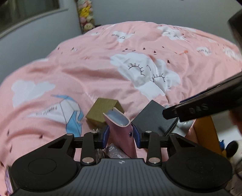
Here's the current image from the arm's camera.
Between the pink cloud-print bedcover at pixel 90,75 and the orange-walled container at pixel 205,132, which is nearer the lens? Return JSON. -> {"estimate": "orange-walled container"}
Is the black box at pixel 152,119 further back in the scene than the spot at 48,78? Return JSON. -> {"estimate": false}
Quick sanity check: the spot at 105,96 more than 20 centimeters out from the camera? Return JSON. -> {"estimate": true}
